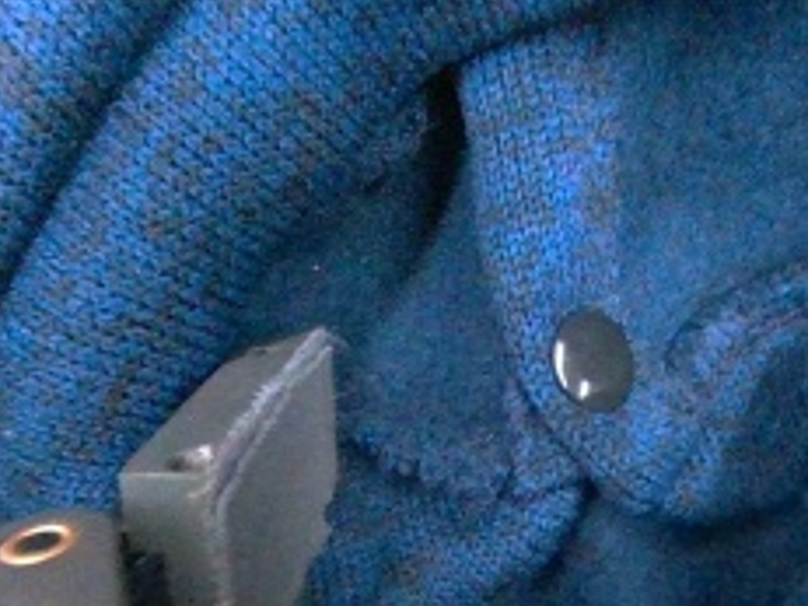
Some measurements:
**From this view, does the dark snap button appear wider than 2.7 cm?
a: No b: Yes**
a

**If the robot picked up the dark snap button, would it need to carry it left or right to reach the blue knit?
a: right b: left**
a

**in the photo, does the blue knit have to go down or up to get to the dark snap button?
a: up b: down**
b

